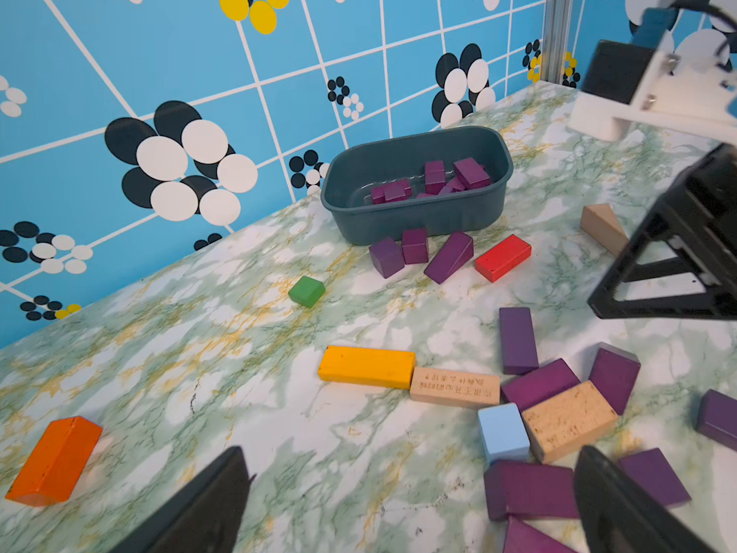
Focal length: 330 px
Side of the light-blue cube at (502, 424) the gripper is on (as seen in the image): left
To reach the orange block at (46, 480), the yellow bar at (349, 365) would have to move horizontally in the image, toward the left.
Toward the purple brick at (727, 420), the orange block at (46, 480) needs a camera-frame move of 52.6 cm right, 6.3 cm up and 4.2 cm back.
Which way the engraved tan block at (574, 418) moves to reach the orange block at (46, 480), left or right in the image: left.
